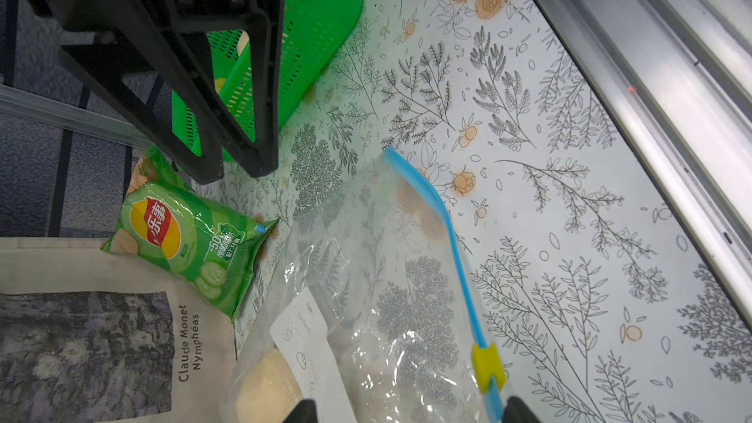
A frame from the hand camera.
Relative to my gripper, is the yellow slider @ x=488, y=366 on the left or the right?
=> right
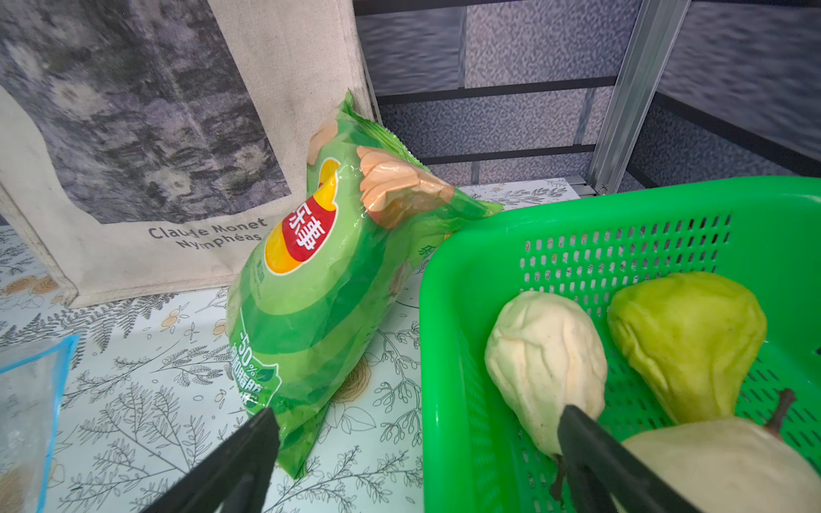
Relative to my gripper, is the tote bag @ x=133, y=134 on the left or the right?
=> left
